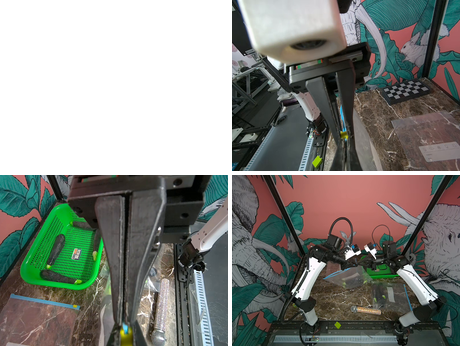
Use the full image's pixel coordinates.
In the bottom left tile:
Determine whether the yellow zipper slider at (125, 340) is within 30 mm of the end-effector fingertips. Yep.
